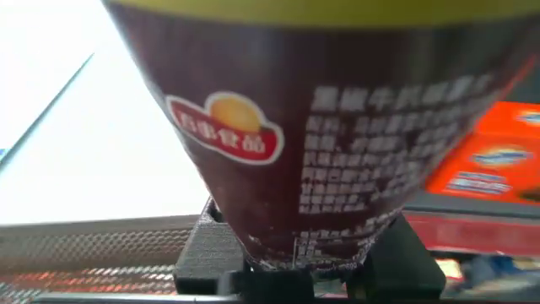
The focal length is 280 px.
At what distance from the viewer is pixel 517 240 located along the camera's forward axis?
0.28 meters

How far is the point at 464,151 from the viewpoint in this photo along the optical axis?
0.25m
